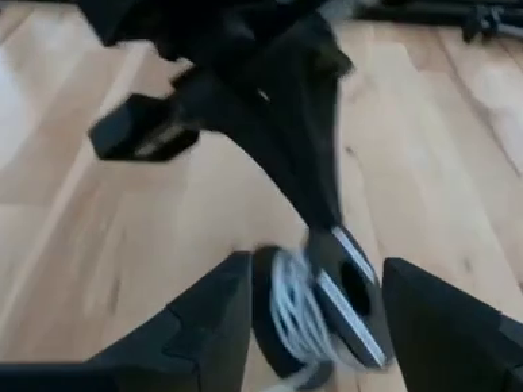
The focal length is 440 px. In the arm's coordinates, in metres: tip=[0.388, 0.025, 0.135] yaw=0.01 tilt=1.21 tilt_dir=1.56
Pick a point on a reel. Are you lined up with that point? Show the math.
Reel: at (310, 311)
Going straight down, the gripper lands: below the image
Error right in the image ≈ 0.003 m
Error up in the image ≈ 0.028 m
Image right, in the arm's axes = (cos(yaw), sin(yaw)) = (cos(0.01), sin(0.01)) = (1.000, 0.010)
Image up, in the arm's axes = (-sin(yaw), cos(yaw)) = (-0.010, 1.000)
Move = error right * image right + error up * image up = 0.003 * (1.000, 0.010) + 0.028 * (-0.010, 1.000) = (0.003, 0.028) m
New position = tip + move = (0.388, 0.025) + (0.003, 0.028) = (0.391, 0.053) m
Length of the move = sqrt(0.003^2 + 0.028^2) = 0.028 m
Lined up (within 0.02 m)? 0.028 >= 0.02, so no
